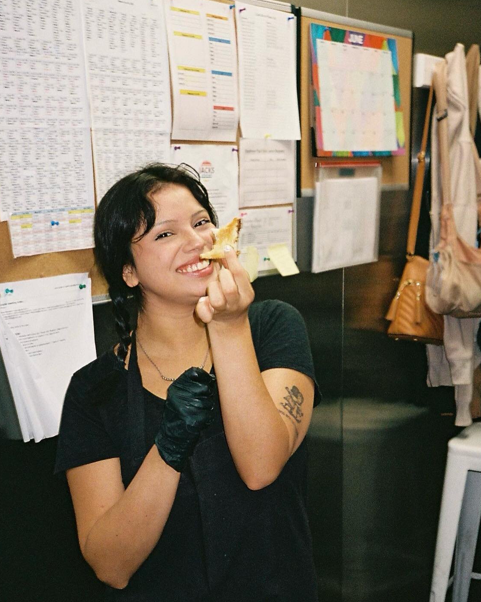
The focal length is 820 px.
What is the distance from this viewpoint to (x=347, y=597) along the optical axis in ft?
8.75

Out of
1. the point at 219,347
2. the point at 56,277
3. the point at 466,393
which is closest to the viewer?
the point at 219,347

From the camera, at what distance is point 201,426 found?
1357mm

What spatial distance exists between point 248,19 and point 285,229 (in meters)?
0.57

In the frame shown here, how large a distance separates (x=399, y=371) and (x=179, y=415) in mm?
1641

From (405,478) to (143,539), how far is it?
172 cm

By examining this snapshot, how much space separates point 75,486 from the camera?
1.51m

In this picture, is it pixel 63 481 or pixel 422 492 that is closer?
pixel 63 481

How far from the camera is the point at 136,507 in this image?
1.39 m

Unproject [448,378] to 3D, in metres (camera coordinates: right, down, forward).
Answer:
(0.74, 0.27, 2.91)

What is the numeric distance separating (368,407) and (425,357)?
15.3 inches

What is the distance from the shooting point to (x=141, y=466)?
142cm

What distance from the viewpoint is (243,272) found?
1337mm

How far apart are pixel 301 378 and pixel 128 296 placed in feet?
1.39

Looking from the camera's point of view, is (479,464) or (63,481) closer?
(63,481)

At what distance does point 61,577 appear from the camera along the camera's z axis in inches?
69.2

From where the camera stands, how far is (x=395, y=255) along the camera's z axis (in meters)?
2.80

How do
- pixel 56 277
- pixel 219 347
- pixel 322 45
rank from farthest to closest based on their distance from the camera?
pixel 322 45
pixel 56 277
pixel 219 347

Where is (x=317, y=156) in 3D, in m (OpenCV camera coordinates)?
(0.22, -0.42, 2.35)

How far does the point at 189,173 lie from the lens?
1.92 m

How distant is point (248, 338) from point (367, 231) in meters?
1.30

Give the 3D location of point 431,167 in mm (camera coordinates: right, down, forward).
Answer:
(648, -453, 2750)

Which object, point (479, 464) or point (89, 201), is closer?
point (89, 201)
